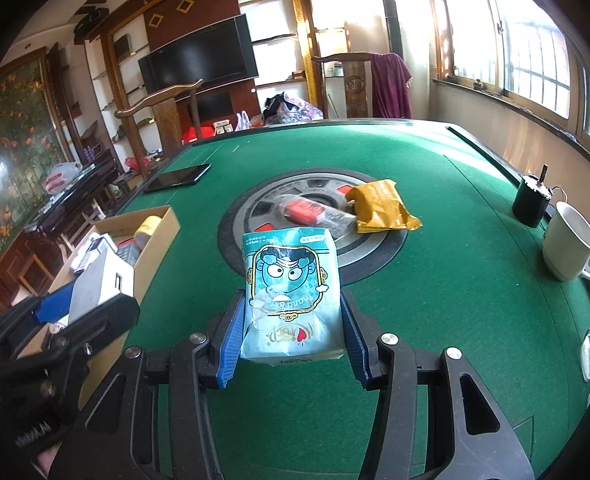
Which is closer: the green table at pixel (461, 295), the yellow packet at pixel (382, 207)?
the green table
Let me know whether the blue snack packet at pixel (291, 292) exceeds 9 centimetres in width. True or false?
false
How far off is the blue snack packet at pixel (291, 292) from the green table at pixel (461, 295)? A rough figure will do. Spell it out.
fifteen centimetres
